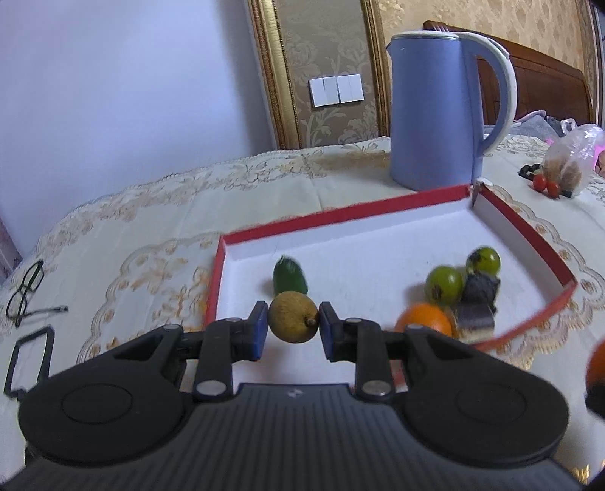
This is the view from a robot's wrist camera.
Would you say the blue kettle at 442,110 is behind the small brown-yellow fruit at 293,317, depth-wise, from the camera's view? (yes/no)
yes
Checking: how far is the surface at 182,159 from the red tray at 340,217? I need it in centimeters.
approx 74.1 cm
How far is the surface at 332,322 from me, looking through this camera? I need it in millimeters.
That's 108 mm.
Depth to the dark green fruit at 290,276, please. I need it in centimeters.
About 23.5 cm.
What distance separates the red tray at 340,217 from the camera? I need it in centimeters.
30.0 cm or so.
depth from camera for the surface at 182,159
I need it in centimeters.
Close to 86.1 cm.
